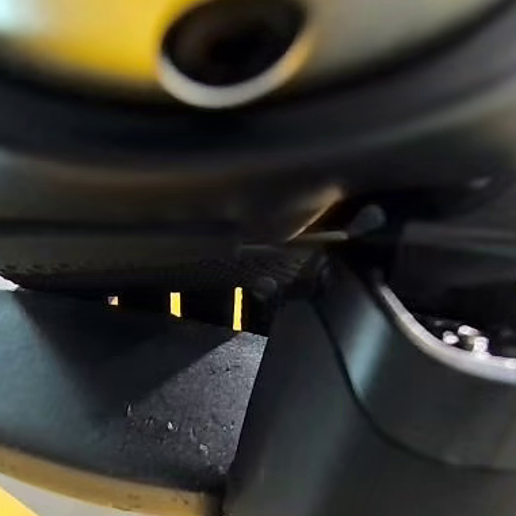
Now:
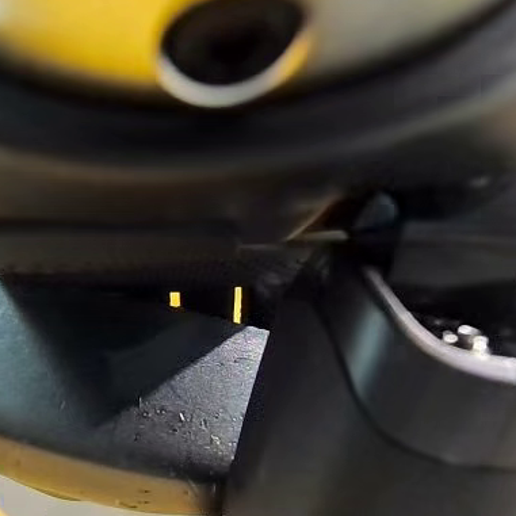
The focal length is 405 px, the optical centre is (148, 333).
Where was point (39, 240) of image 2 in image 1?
on the gripper
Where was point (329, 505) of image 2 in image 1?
on the gripper
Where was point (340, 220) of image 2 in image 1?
on the gripper
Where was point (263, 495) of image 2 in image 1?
on the gripper
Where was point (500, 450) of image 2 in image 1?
on the gripper
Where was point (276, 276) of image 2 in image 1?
on the gripper
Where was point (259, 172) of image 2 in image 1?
on the gripper
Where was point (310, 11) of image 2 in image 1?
on the gripper
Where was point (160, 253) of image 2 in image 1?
on the gripper
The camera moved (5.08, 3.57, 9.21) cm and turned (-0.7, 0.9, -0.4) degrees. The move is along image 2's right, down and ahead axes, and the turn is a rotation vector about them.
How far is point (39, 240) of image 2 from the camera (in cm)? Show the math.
In image 1: it moves with the camera, so can't triangulate
Depth by eye ~ 6.3 cm
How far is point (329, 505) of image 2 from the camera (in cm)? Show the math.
In image 1: it moves with the camera, so can't triangulate
Depth by eye ~ 6.3 cm
